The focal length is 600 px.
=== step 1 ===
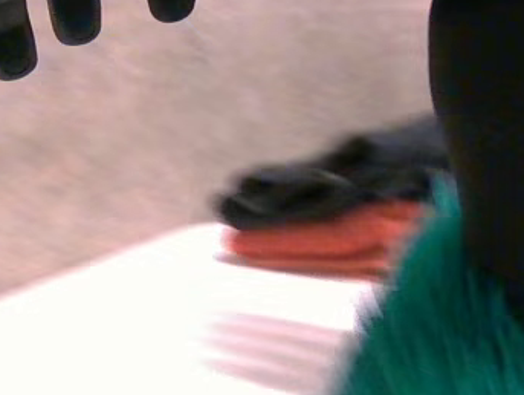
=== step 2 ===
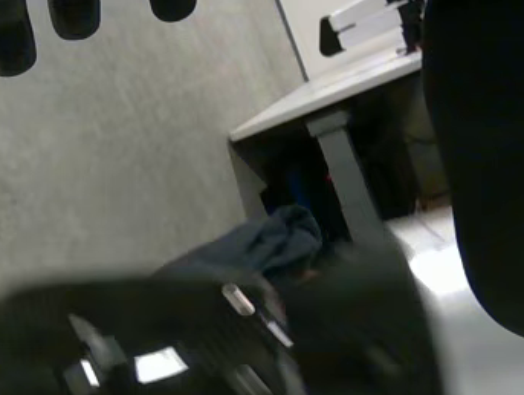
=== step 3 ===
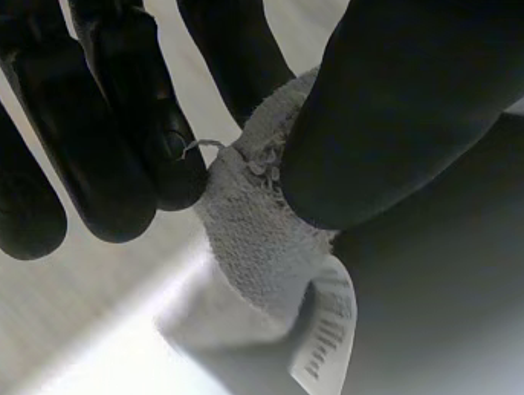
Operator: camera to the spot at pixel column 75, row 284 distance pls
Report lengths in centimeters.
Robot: approx. 56.7 centimeters
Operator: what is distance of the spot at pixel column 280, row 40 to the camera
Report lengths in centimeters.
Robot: approx. 62.4 centimeters
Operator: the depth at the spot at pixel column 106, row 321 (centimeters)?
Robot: approx. 57.2 centimeters
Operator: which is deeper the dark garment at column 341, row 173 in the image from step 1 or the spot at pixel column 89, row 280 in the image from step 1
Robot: the spot at pixel column 89, row 280 in the image from step 1
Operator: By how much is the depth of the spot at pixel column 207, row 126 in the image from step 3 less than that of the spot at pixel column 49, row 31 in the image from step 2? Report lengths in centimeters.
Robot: 53.6 centimeters
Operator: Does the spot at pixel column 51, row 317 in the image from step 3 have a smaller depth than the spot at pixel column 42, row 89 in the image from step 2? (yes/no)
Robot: yes
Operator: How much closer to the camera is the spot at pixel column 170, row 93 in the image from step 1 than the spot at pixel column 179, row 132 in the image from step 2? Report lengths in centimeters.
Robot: 63.3 centimeters
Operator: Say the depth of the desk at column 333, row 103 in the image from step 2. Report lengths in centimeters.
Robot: approx. 173.3 centimeters
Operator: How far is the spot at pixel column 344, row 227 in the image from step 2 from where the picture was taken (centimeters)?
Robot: approx. 193.3 centimeters
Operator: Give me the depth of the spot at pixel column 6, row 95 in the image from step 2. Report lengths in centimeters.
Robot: approx. 97.8 centimeters
